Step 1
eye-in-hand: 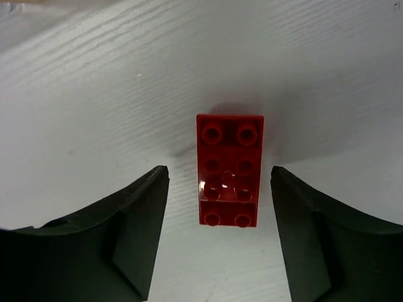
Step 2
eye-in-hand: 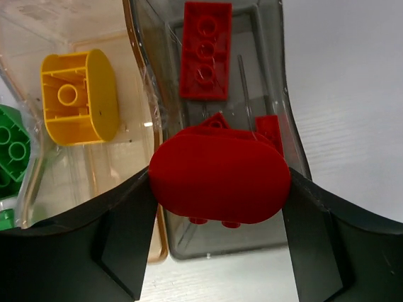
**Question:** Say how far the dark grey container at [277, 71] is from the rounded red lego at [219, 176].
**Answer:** 11.7 cm

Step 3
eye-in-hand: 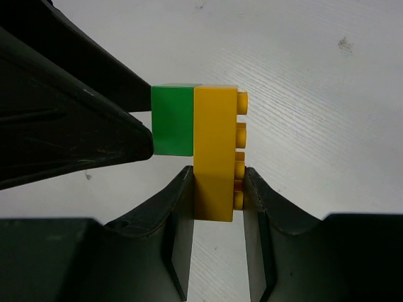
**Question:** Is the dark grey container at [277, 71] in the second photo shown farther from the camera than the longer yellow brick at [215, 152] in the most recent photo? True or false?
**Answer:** true

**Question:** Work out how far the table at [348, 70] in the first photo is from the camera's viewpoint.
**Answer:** 13.6 cm

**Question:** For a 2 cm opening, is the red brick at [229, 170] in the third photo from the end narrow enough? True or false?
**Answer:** false

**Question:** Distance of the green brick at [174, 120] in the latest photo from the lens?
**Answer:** 12.5 cm

